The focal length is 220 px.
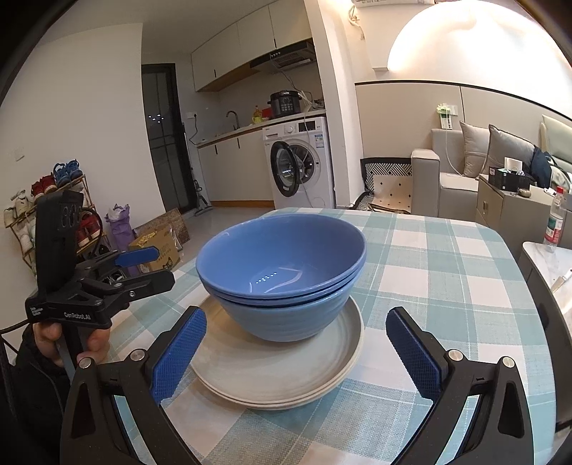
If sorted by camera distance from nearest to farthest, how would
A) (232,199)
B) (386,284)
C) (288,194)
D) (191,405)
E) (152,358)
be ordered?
(152,358)
(191,405)
(386,284)
(288,194)
(232,199)

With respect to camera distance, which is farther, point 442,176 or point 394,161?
point 394,161

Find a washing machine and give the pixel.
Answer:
(304, 161)

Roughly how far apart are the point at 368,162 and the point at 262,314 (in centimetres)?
213.2

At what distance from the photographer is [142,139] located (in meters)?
1.33

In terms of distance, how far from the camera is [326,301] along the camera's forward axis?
159 mm

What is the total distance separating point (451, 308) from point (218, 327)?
308 mm

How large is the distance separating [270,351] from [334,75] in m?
1.79

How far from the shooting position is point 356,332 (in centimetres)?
20.9

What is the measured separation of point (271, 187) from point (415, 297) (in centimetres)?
190.2

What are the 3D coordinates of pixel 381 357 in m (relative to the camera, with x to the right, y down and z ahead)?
(0.092, 0.119, 0.203)

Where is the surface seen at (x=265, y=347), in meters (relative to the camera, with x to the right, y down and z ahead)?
(-0.034, 0.109, 0.221)

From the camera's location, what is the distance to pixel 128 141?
4.027 ft

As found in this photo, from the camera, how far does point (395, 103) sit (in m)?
1.54

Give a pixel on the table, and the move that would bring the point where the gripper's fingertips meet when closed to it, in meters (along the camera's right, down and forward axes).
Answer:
(447,286), offset (0.231, 0.023, 0.145)

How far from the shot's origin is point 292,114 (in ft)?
5.56

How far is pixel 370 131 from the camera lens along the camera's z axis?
1816 mm

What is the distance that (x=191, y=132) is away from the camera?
2.29 m

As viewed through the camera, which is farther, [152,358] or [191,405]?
[191,405]
